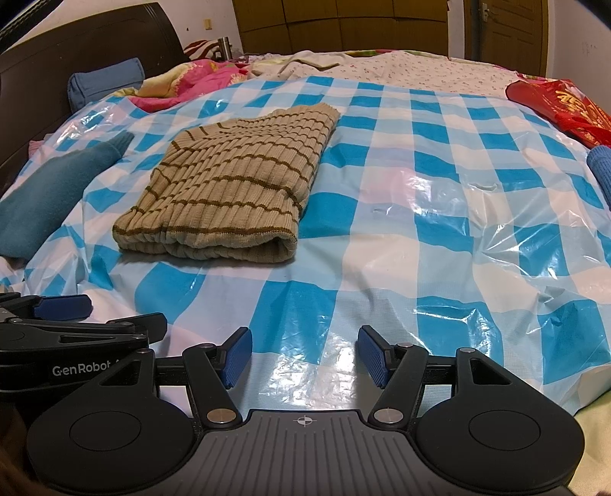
Looking at this photo, what's the depth of the spot at pixel (243, 249)?
Answer:
22.1 cm.
Out of the spot at pixel (525, 355) and the spot at pixel (418, 259), which one is the farther away?
Answer:
The spot at pixel (418, 259).
Tell me the distance between the camera and the spot at pixel (299, 36).
Answer:
171.3 cm.
